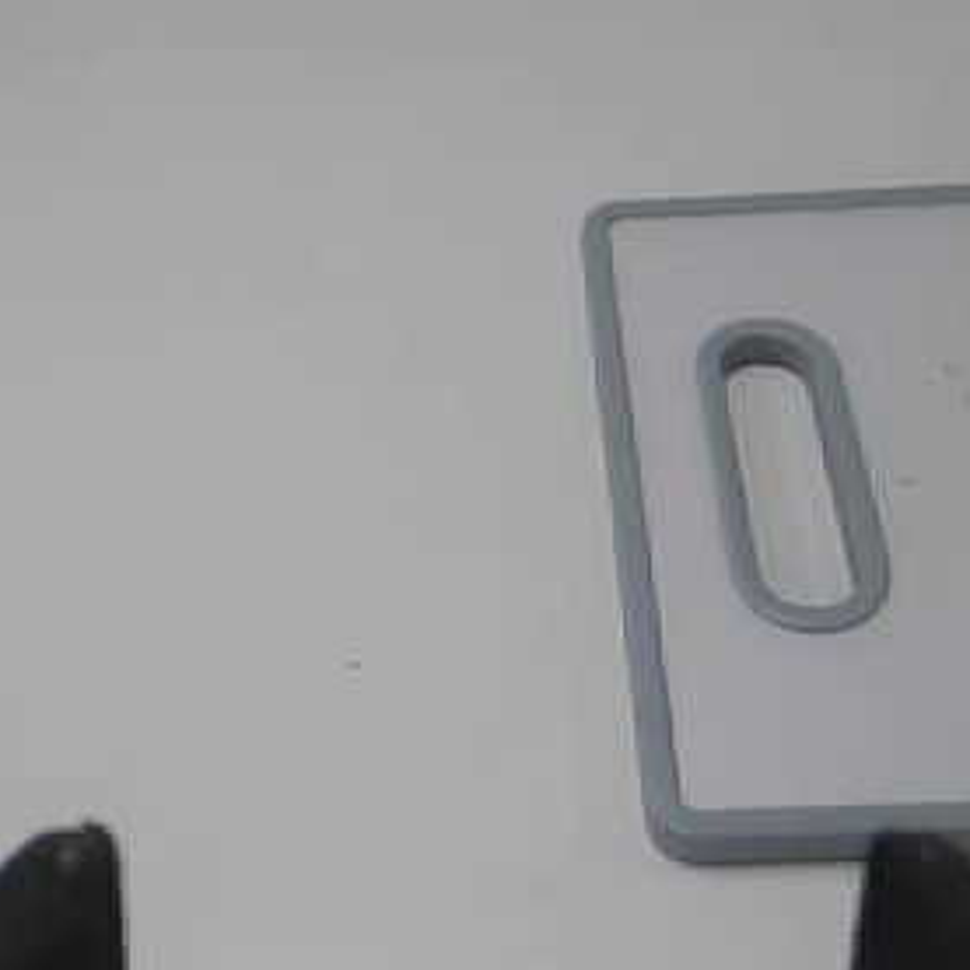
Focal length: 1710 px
breadth of the handle at (782, 344):
4.0 cm
